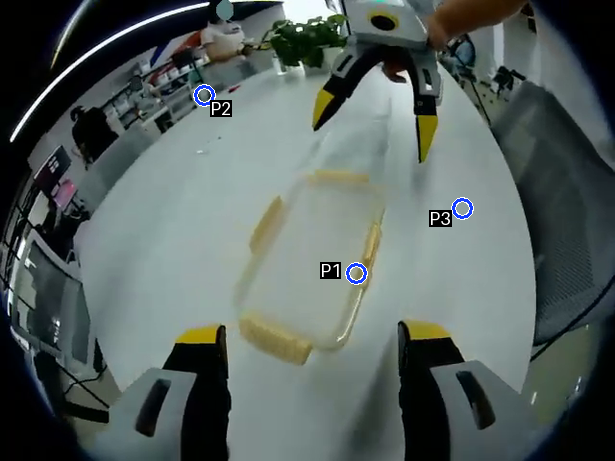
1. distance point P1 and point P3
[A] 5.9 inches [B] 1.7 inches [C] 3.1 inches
A
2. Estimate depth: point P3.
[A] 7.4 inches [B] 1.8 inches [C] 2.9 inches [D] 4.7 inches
A
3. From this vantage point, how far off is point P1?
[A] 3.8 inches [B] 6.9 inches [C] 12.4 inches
B
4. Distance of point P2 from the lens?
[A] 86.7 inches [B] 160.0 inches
A
